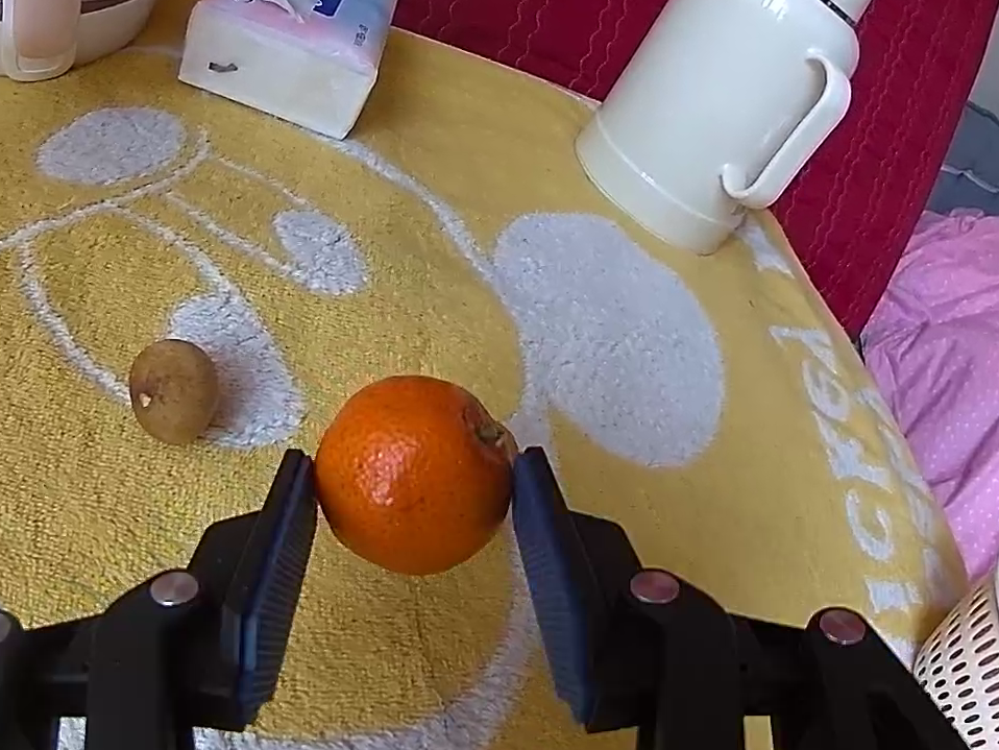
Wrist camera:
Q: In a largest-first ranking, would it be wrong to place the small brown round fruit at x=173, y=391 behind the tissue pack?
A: no
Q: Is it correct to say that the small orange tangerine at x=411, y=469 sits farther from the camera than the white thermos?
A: no
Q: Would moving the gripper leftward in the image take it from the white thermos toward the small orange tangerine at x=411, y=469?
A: yes
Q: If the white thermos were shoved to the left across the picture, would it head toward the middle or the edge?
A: the middle
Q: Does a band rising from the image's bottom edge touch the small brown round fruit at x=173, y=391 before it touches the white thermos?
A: yes
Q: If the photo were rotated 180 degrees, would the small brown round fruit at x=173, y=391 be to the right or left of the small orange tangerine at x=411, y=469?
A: right
